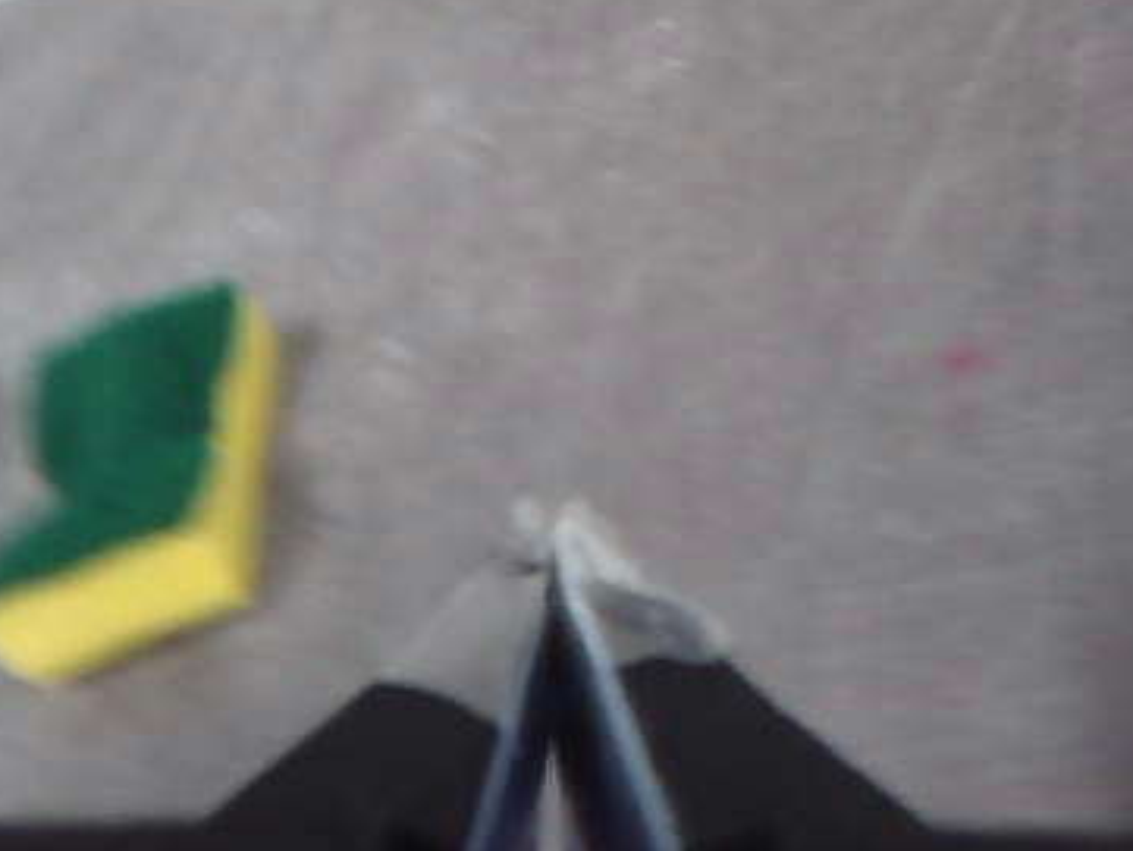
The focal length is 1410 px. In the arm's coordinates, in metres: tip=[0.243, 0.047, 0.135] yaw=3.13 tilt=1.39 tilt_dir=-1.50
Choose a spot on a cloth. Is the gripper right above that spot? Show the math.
Cloth: pixel (139, 482)
Where the gripper would land: below the picture
Offset right in the picture ≈ -0.143 m
Offset up in the picture ≈ 0.159 m
Picture right, in the arm's axes = (cos(yaw), sin(yaw)) = (cos(3.13), sin(3.13)) = (-1.000, 0.012)
Picture up, in the arm's axes = (-sin(yaw), cos(yaw)) = (-0.012, -1.000)
Move = offset right · picture right + offset up · picture up = -0.143 · (-1.000, 0.012) + 0.159 · (-0.012, -1.000) = (0.141, -0.161) m
New position = tip + move = (0.243, 0.047) + (0.141, -0.161) = (0.384, -0.114) m
Distance to move = √(0.141² + (-0.161)²) = 0.214 m
Lined up (within 0.02 m)? 0.214 ≥ 0.02, so no
